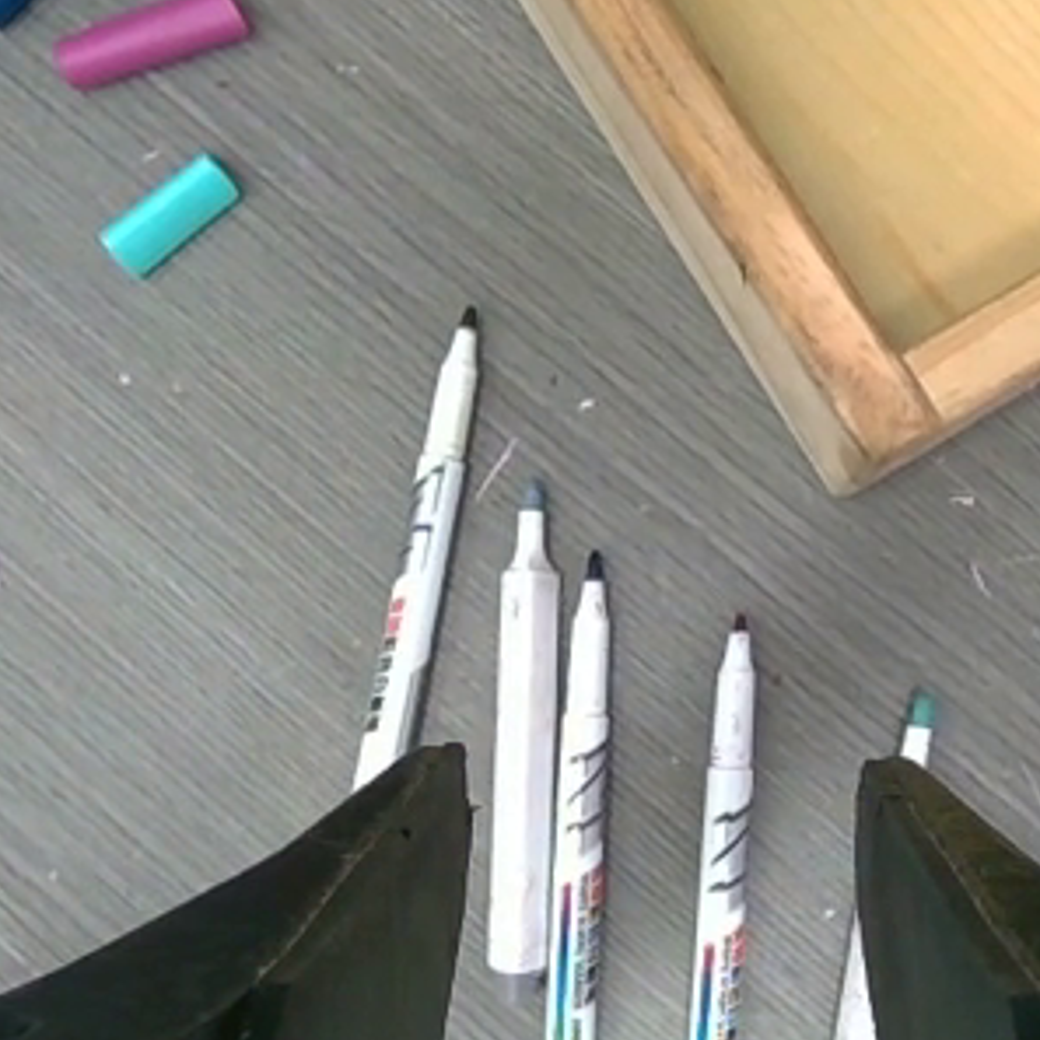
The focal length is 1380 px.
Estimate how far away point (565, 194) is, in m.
0.309
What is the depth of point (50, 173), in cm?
30.8
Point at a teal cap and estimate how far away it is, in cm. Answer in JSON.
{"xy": [194, 197], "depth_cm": 30.1}
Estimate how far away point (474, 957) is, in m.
0.302
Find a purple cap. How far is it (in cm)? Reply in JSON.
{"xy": [194, 22], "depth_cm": 30.0}
